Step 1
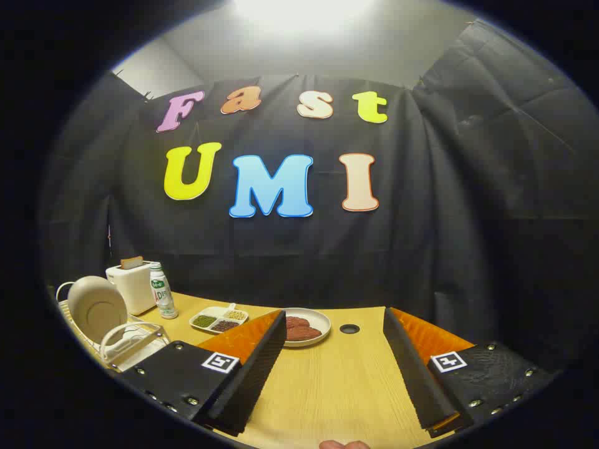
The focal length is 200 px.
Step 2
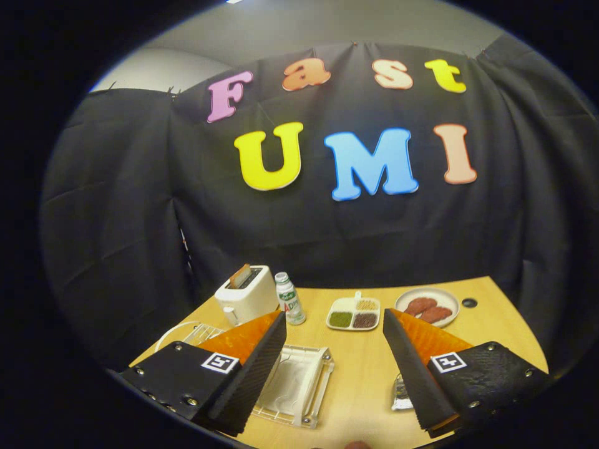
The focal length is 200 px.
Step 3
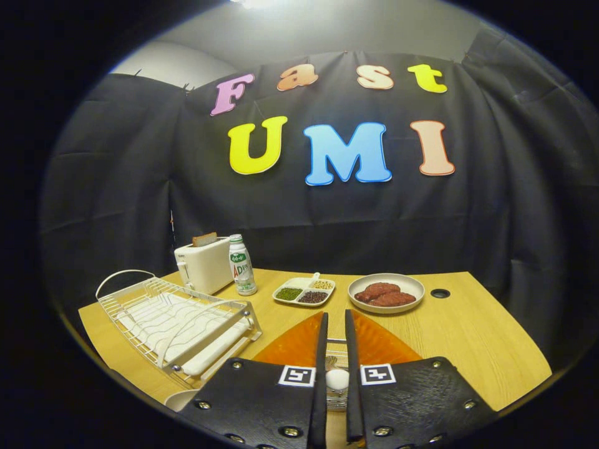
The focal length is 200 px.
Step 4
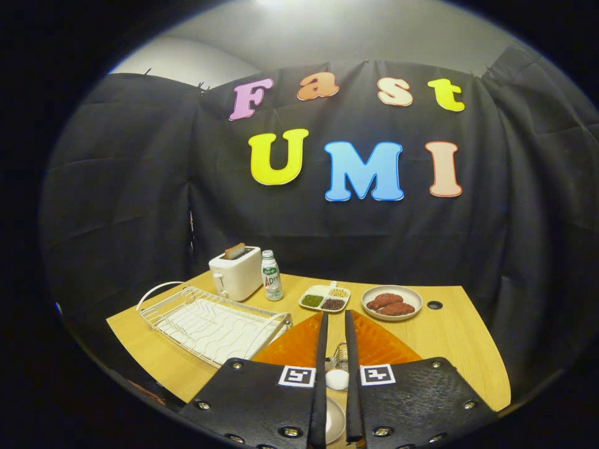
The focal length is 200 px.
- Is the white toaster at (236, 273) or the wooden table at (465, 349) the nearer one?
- The wooden table.
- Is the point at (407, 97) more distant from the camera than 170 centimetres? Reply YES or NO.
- NO.
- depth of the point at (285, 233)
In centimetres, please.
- ~97.7 centimetres.
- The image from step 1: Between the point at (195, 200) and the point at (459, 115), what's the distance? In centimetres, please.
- ~125.1 centimetres.
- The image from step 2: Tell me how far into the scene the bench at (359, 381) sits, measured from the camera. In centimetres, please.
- ~30.6 centimetres.
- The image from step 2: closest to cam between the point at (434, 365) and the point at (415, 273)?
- The point at (434, 365).
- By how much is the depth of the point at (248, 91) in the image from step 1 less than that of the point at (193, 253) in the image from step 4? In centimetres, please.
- 30.9 centimetres.
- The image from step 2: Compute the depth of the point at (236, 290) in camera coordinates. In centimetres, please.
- ~53.2 centimetres.
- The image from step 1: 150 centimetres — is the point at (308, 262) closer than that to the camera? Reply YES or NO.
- YES.
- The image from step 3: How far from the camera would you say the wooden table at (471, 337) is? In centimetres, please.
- ~22.2 centimetres.
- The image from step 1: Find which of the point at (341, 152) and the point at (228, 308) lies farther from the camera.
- The point at (341, 152).
